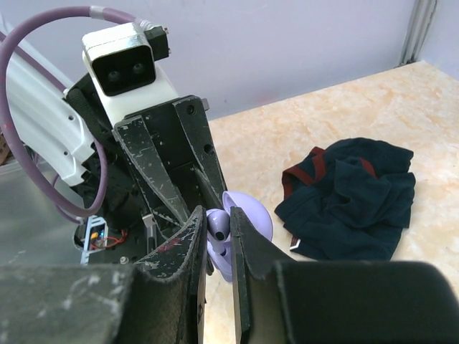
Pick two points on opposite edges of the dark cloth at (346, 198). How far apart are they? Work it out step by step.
Real size ≈ 19.0 cm
Edges: (285, 198), (412, 199)
Size in the image = √((412 − 285)² + (199 − 198)²) = 127 px
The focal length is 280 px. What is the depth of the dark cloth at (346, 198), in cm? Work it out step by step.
Depth = focal length × real size ÷ size in the image = 280 × 19.0 ÷ 127 = 41.9 cm
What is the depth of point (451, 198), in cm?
44.5
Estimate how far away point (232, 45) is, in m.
0.66
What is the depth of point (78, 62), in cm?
60.7
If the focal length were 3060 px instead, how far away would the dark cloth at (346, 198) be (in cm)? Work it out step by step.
Depth = focal length × real size ÷ size in the image = 3060 × 19.0 ÷ 127 = 457.8 cm
